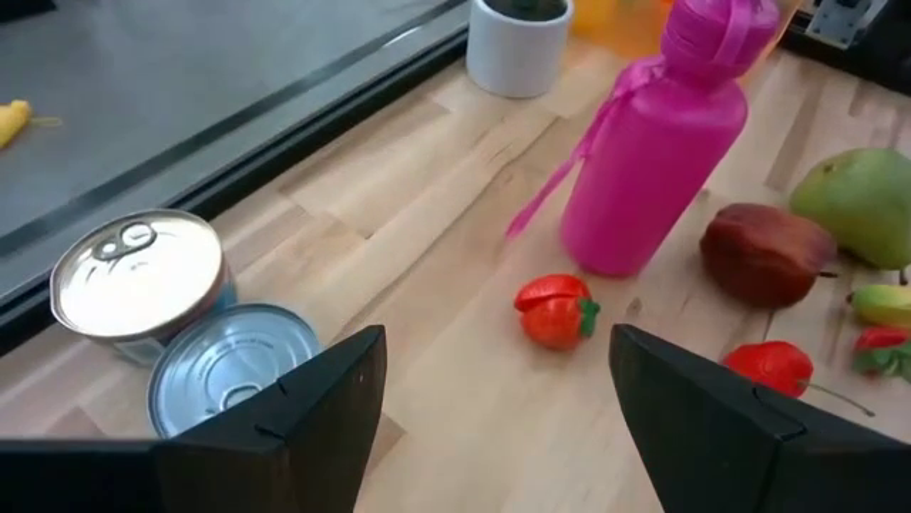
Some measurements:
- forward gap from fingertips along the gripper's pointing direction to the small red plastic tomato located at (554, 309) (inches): 5.9
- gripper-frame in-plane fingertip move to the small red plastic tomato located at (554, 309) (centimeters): right 4.5, down 6.4
